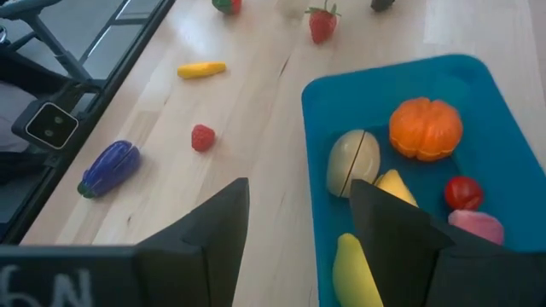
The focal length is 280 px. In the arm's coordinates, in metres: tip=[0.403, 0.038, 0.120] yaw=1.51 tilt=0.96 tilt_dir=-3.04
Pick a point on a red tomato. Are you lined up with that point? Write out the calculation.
Red tomato: at (462, 191)
Going straight down, the gripper lands at: (322, 265)
Error right in the picture: about 0.107 m
Error up in the picture: about 0.043 m
Picture right, in the arm's axes = (cos(yaw), sin(yaw)) = (cos(1.51), sin(1.51)) = (0.061, 0.998)
Picture up, in the arm's axes = (-sin(yaw), cos(yaw)) = (-0.998, 0.061)
Move = error right * picture right + error up * picture up = 0.107 * (0.061, 0.998) + 0.043 * (-0.998, 0.061) = (-0.036, 0.109) m
Goal = tip + move = (0.403, 0.038) + (-0.036, 0.109) = (0.367, 0.147) m
Length of the move = sqrt((-0.036)^2 + 0.109^2) = 0.115 m
Lined up (within 0.02 m)? 0.115 >= 0.02, so no
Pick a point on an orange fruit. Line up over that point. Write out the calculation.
Orange fruit: at (426, 128)
Going straight down, the gripper lands at: (322, 265)
Error right in the picture: about 0.087 m
Error up in the picture: about 0.083 m
Picture right, in the arm's axes = (cos(yaw), sin(yaw)) = (cos(1.51), sin(1.51)) = (0.061, 0.998)
Picture up, in the arm's axes = (-sin(yaw), cos(yaw)) = (-0.998, 0.061)
Move = error right * picture right + error up * picture up = 0.087 * (0.061, 0.998) + 0.083 * (-0.998, 0.061) = (-0.078, 0.092) m
Goal = tip + move = (0.403, 0.038) + (-0.078, 0.092) = (0.325, 0.130) m
Length of the move = sqrt((-0.078)^2 + 0.092^2) = 0.121 m
Lined up before moving (within 0.02 m)? 0.121 >= 0.02, so no
